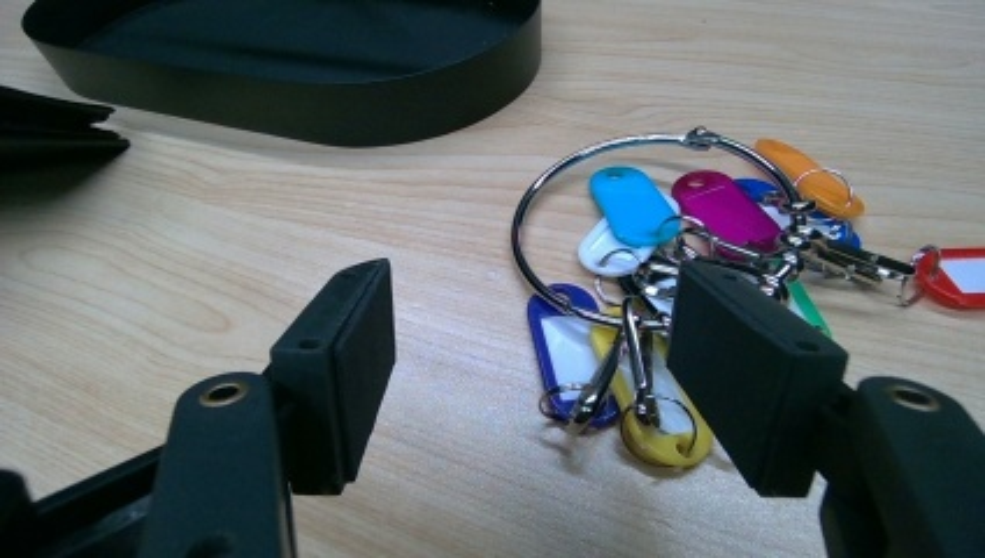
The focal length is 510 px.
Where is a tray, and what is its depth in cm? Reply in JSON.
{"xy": [368, 59], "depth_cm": 27.3}
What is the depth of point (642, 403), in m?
0.120
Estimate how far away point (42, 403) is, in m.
0.148
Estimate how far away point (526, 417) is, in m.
0.134
